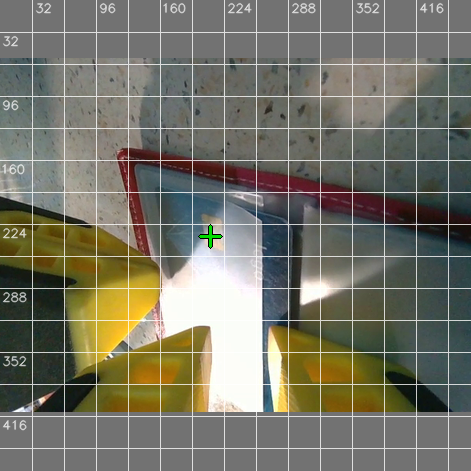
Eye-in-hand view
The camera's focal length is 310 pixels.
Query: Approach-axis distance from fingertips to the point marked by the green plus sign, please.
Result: 0.019 meters.
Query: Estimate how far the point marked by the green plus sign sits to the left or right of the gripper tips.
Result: Left by 0.009 meters.
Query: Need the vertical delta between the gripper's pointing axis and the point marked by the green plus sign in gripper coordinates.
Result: Up by 0.026 meters.
